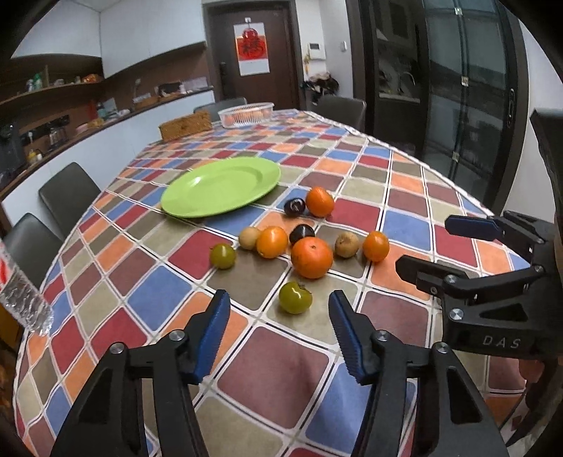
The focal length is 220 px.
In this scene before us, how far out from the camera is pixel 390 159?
17.45 inches

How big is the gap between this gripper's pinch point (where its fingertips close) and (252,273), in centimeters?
9.9

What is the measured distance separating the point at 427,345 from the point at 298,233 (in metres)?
0.17

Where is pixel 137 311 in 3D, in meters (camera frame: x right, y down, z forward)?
(-0.157, 0.080, 0.194)

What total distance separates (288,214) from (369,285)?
0.465 feet

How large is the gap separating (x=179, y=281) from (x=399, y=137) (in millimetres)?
2559

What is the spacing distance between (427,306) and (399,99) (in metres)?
2.42

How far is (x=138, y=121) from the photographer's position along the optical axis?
4.894ft

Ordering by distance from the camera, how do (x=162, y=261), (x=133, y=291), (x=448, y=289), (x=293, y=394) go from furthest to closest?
(x=162, y=261) → (x=133, y=291) → (x=293, y=394) → (x=448, y=289)

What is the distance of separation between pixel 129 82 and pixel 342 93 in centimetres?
221.2

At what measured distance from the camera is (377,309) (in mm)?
176

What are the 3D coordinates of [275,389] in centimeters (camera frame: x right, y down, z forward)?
(-0.3, 11.3, 13.4)

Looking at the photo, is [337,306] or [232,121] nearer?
[337,306]

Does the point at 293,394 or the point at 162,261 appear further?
the point at 162,261

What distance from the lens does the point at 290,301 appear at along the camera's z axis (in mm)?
173

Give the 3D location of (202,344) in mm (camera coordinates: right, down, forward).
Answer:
(-31, 43, 76)

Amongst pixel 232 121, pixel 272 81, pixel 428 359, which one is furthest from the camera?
pixel 272 81

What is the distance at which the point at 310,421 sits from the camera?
4.38 inches

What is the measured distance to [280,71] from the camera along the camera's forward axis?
1.94m

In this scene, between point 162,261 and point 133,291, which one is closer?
point 133,291

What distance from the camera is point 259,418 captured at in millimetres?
116

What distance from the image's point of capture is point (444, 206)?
0.28m

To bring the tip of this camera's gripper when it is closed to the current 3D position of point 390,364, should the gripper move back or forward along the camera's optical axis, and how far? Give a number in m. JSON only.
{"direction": "back", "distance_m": 0.072}

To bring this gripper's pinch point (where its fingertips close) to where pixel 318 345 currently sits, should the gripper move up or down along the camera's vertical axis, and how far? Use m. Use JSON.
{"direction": "down", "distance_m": 0.052}

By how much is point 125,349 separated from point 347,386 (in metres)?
0.15

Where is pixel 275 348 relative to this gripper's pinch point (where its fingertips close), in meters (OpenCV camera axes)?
(-0.003, 0.055, 0.030)

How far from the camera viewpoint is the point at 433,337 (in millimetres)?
142
